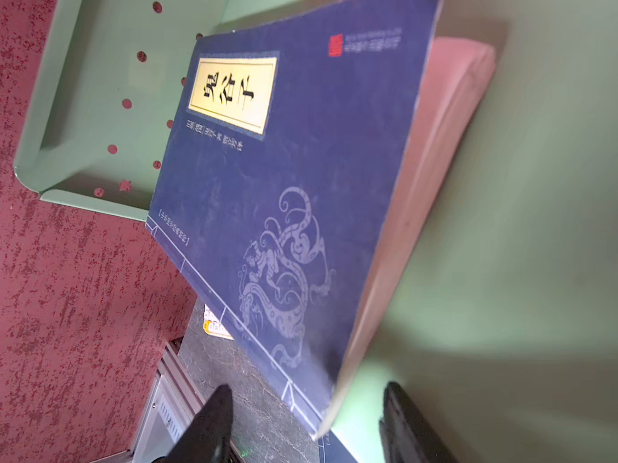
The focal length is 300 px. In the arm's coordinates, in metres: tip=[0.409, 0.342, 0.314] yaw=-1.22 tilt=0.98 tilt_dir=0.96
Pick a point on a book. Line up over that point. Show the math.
Book: pixel (306, 159)
Going straight down, the gripper lands at: (324, 401)
Offset right in the picture ~ 0.002 m
Offset up in the picture ~ 0.079 m
Picture right, in the arm's axes = (cos(yaw), sin(yaw)) = (cos(-1.22), sin(-1.22)) = (0.344, -0.939)
Picture up, in the arm's axes = (-sin(yaw), cos(yaw)) = (0.939, 0.344)
Move = offset right * picture right + offset up * picture up = 0.002 * (0.344, -0.939) + 0.079 * (0.939, 0.344) = (0.075, 0.025) m
New position = tip + move = (0.409, 0.342) + (0.075, 0.025) = (0.484, 0.367) m
Distance to move = sqrt(0.075**2 + 0.025**2) = 0.079 m
Lined up to begin with (within 0.02 m)? 0.079 >= 0.02, so no
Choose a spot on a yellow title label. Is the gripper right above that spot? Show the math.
Yellow title label: pixel (231, 92)
Going straight down, the gripper lands at: (324, 401)
Offset right in the picture ~ -0.051 m
Offset up in the picture ~ 0.137 m
Picture right, in the arm's axes = (cos(yaw), sin(yaw)) = (cos(-1.22), sin(-1.22)) = (0.344, -0.939)
Picture up, in the arm's axes = (-sin(yaw), cos(yaw)) = (0.939, 0.344)
Move = offset right * picture right + offset up * picture up = -0.051 * (0.344, -0.939) + 0.137 * (0.939, 0.344) = (0.111, 0.095) m
New position = tip + move = (0.409, 0.342) + (0.111, 0.095) = (0.520, 0.437) m
Distance to move = sqrt(0.111**2 + 0.095**2) = 0.146 m
Lined up (within 0.02 m)? 0.146 >= 0.02, so no
